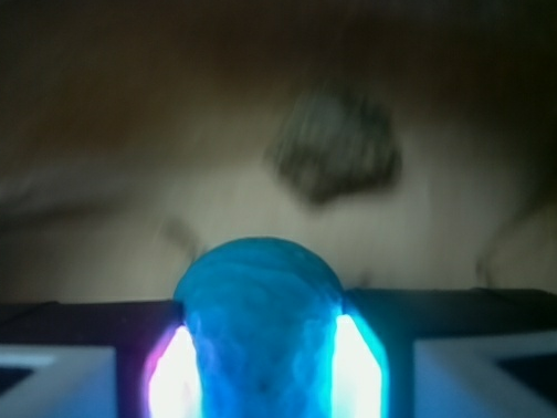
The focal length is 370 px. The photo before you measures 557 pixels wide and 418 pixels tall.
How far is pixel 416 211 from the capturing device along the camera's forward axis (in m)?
0.116

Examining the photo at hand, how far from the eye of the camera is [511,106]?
109 mm

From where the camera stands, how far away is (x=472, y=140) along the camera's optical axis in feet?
0.371

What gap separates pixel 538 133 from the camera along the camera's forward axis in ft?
0.360

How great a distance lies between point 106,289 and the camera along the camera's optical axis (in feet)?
0.431

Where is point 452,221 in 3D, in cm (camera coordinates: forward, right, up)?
(11.4, 5.3, -0.4)

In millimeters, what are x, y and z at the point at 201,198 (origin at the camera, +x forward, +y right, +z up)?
(127, -27, 4)

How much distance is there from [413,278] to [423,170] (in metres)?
0.033

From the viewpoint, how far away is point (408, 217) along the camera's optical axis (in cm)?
11.7

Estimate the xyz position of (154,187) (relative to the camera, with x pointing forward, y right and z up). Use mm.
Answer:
(128, -45, 8)

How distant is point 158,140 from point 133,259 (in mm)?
45

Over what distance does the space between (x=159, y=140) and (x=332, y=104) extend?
57 mm

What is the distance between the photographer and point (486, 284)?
0.367 feet

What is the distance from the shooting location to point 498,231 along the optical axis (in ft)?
0.367

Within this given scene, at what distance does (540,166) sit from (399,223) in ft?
0.149

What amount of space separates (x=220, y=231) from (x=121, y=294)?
4.5 cm

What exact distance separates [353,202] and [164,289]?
7.2 centimetres

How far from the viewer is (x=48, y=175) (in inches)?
4.86
